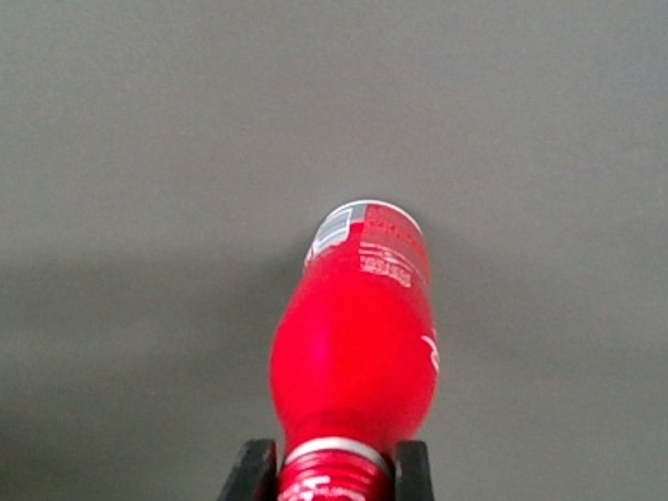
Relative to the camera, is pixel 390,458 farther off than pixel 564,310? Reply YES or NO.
NO.
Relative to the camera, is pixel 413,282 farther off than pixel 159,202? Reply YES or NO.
NO.
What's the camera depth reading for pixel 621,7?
281 mm.
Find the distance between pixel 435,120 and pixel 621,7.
93 mm.
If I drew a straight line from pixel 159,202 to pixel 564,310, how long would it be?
197 mm.
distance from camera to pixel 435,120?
292 mm.
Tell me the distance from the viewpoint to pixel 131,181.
297 mm.
